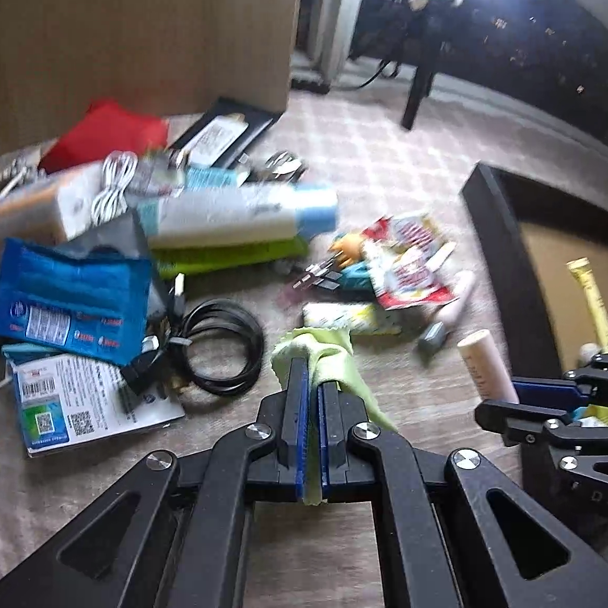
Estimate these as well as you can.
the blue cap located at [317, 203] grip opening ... 2.8 centimeters
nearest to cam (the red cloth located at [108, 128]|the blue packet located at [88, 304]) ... The blue packet
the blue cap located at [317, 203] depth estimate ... 20.6 centimeters
